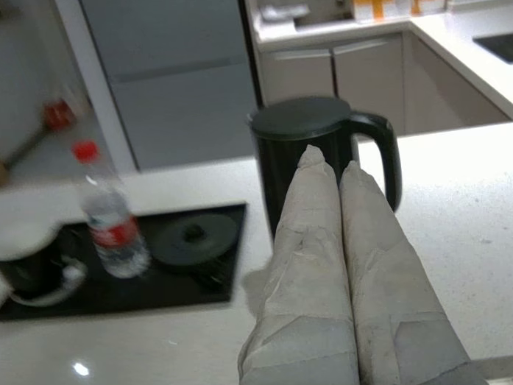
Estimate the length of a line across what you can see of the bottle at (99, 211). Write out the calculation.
Actual size: about 5.8 cm
Endpoints: (86, 217), (125, 201)
Size in the image = sqrt((125 - 86)^2 + (217 - 201)^2) = 42 px
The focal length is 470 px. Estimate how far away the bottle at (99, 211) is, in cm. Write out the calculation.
Distance = focal length * actual size / size in the image = 470 * 5.8 / 42 = 64.9 cm
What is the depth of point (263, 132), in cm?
55.4
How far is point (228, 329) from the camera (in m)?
0.60
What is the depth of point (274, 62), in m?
2.04
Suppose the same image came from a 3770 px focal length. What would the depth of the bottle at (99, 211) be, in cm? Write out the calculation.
Distance = focal length * actual size / size in the image = 3770 * 5.8 / 42 = 520.6 cm
